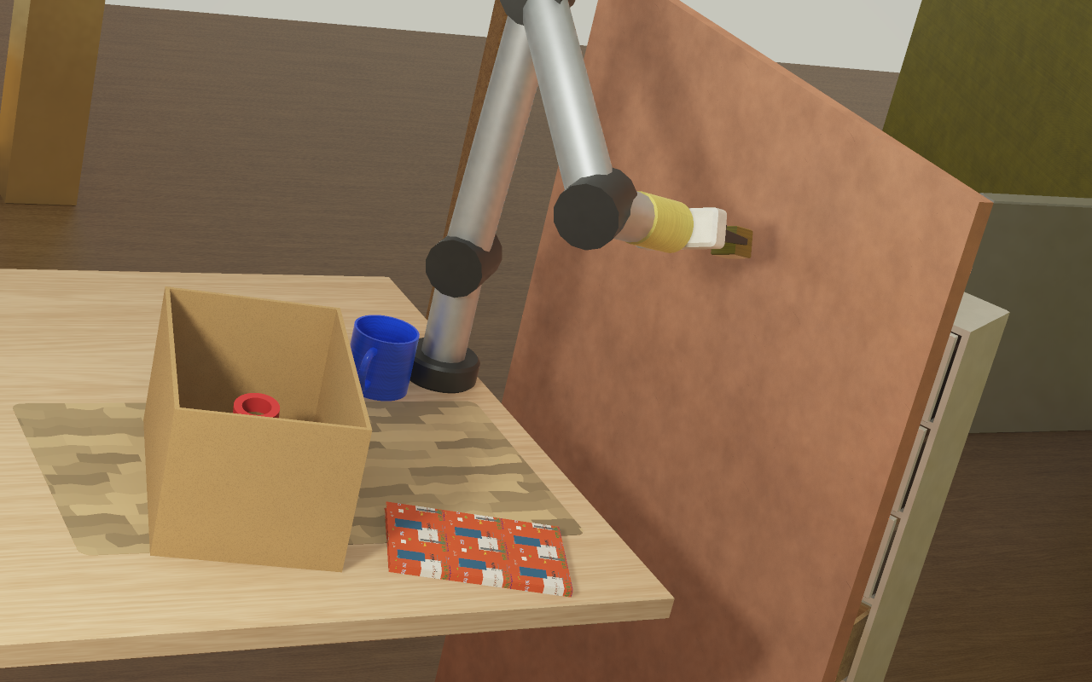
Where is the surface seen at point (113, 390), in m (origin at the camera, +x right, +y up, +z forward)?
(-0.509, -0.059, 2.385)

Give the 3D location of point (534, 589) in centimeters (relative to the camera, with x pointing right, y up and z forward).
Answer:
(-1.2, -26.7, 217.5)

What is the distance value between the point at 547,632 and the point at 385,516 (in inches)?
30.71

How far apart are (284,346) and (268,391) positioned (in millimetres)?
60

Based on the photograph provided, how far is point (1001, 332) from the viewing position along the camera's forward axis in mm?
3307

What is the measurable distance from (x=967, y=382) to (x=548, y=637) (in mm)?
823

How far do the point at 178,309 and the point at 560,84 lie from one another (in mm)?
502

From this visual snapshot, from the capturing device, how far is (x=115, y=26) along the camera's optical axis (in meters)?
6.495

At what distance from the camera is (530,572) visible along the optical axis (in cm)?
219.5

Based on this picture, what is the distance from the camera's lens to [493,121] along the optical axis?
2.456 m

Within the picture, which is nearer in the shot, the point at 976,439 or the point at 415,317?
the point at 415,317

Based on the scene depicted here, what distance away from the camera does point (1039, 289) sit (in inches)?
192.26

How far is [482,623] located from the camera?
2.128m

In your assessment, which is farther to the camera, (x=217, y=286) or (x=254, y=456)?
(x=217, y=286)

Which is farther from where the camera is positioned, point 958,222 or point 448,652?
point 448,652

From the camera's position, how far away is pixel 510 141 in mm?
2467

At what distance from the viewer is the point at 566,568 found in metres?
2.221
